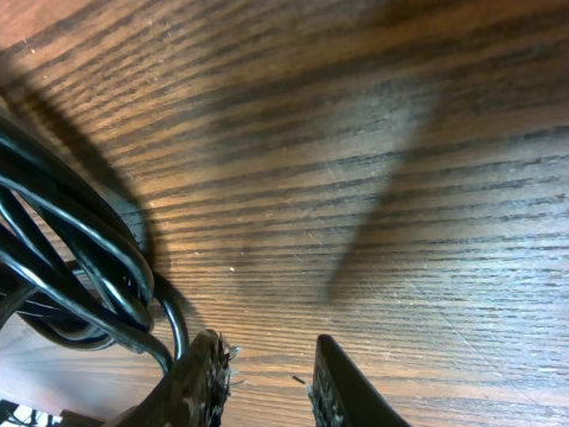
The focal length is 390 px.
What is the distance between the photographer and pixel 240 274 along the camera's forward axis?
0.10m

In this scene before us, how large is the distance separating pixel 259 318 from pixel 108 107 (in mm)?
74

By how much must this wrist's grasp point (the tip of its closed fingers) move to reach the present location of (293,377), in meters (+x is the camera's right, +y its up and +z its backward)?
(0.006, -0.027, -0.049)

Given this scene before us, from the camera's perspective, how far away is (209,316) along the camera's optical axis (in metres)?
0.13

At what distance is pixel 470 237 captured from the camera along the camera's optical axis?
0.230 feet

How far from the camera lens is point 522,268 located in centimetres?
7.1

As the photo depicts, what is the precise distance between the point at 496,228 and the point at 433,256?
0.043 ft

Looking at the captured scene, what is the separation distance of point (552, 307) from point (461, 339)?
0.075 feet

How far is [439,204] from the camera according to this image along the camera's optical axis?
6.7 cm

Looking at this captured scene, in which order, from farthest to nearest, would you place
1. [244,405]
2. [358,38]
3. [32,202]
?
[244,405]
[32,202]
[358,38]

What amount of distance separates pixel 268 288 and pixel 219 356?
0.081ft

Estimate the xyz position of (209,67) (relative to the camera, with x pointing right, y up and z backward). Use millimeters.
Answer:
(-12, 24, -62)

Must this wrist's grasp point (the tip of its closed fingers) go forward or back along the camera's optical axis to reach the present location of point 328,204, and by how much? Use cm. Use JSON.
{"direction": "back", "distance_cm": 2.0}

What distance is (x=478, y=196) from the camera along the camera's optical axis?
0.207 feet

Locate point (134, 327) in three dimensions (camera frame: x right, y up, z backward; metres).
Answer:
(-0.045, -0.034, -0.114)

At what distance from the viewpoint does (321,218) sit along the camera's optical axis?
79mm

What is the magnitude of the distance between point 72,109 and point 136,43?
2.6 cm

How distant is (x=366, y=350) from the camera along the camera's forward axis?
0.366 ft

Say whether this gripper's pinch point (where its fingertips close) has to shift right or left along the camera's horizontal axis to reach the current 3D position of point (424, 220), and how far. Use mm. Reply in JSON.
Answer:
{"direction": "right", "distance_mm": 28}

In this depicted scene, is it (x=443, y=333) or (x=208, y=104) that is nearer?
(x=208, y=104)

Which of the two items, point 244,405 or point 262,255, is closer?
point 262,255

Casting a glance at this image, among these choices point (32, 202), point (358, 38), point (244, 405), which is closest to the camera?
point (358, 38)

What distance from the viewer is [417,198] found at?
6.8 centimetres

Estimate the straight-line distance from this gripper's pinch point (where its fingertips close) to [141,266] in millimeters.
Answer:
41

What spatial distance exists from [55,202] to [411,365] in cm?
10.1

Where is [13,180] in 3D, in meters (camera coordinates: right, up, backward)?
(-0.055, 0.007, -0.076)

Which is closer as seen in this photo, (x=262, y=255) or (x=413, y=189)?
(x=413, y=189)
